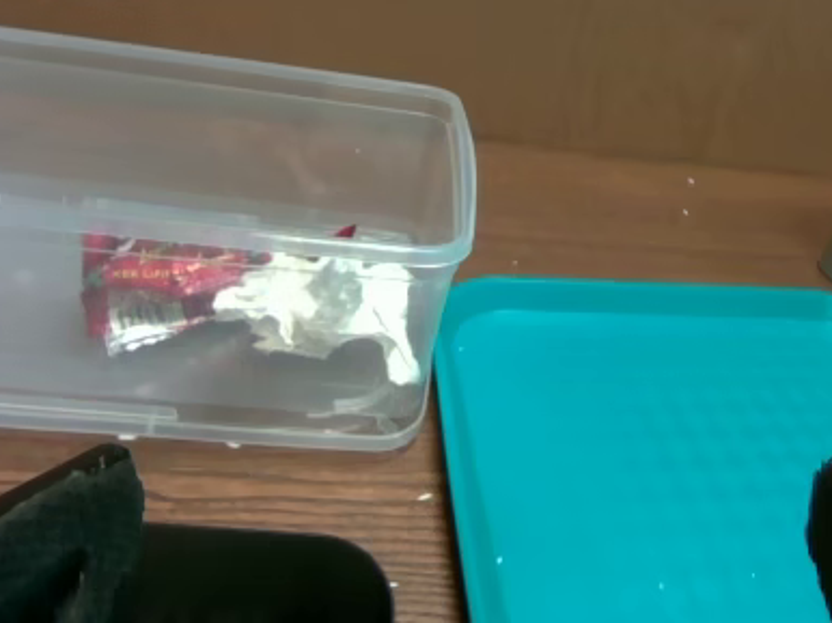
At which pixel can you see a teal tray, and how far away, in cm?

[652, 451], 33.3 centimeters

